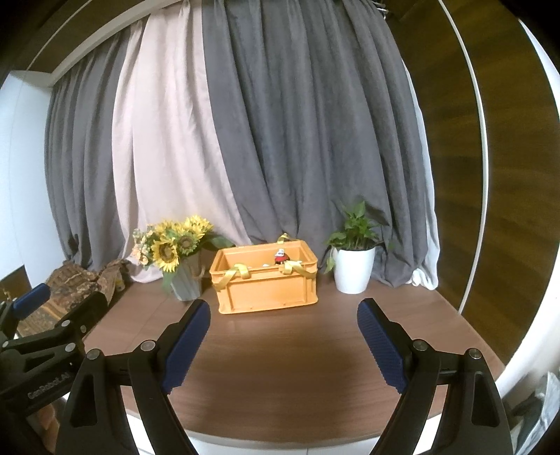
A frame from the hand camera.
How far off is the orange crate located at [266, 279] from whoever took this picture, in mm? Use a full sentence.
Seen from the camera, the orange crate located at [266, 279] lies at a depth of 569 mm.

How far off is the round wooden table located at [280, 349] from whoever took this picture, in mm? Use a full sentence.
Seen from the camera, the round wooden table located at [280, 349] lies at a depth of 452 mm.

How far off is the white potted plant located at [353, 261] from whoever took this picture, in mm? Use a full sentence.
Seen from the camera, the white potted plant located at [353, 261] lies at a depth of 595 mm.

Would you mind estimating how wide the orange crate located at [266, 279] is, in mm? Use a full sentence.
The true width of the orange crate located at [266, 279] is 284 mm.

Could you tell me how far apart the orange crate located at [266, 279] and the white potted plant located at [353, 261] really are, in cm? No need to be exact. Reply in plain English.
Straight-line distance, the orange crate located at [266, 279] to the white potted plant located at [353, 261]: 25 cm.

